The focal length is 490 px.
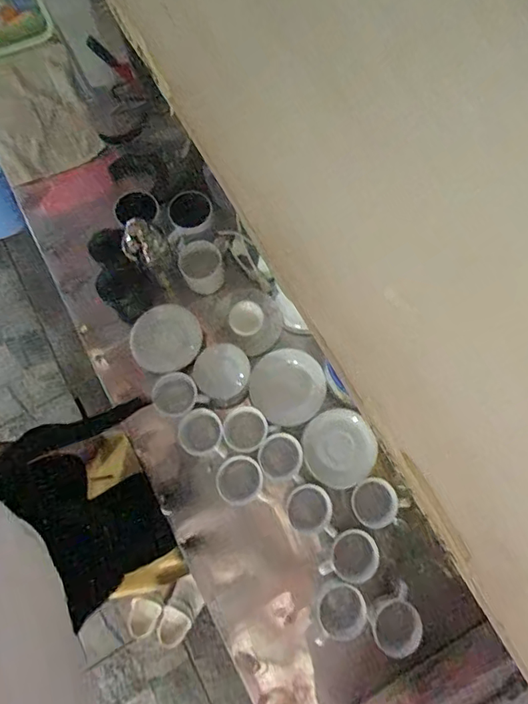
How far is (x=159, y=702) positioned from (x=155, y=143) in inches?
66.51

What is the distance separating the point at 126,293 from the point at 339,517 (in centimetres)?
64.5

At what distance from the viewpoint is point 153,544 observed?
4.190ft

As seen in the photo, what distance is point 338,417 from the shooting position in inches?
38.69

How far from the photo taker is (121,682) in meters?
1.722

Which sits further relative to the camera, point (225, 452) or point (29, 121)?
point (29, 121)

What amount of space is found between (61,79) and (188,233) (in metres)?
0.611

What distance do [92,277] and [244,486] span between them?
542 millimetres

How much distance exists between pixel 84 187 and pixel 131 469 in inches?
27.83

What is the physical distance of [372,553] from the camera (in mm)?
945

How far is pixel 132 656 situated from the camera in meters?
1.733

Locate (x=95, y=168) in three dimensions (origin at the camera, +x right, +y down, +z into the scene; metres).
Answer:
(-0.408, -0.450, 1.178)

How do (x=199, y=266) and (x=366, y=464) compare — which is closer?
(x=366, y=464)

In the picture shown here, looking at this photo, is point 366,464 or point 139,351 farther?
point 139,351

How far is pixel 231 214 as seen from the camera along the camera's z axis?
1.030m

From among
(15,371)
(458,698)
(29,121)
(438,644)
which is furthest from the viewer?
(15,371)

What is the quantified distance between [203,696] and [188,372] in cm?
125.9

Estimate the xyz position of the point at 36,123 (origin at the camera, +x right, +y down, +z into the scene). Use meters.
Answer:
(-0.551, -0.558, 1.173)

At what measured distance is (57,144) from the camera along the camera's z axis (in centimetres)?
119.3

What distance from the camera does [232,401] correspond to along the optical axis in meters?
1.039

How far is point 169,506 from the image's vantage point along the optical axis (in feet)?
3.533

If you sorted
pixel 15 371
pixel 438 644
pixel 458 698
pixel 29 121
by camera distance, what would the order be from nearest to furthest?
pixel 458 698 → pixel 438 644 → pixel 29 121 → pixel 15 371

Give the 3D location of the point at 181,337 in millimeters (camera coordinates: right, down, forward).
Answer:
(-175, -36, 1080)
